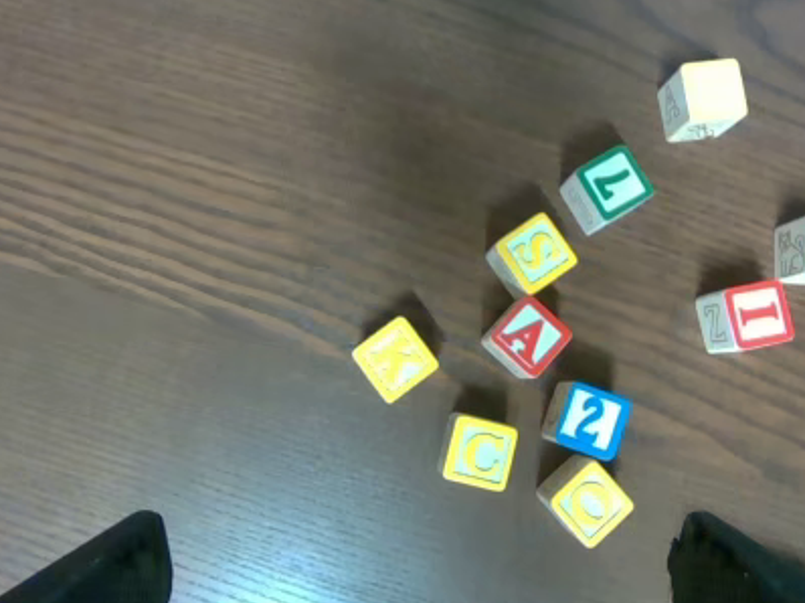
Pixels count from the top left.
Input: With a barrier placed midway between the yellow cube at (395, 359) and the block at (700, 96), which side of it in the image, left or right, would the arm reach to grab the yellow cube at (395, 359)?
A: right B: left
Output: B
Input: Which way would you flick the block at (700, 96), left or right from the camera's view, to shrink its gap to the yellow cube at (395, 359)?
A: right B: left
Output: B
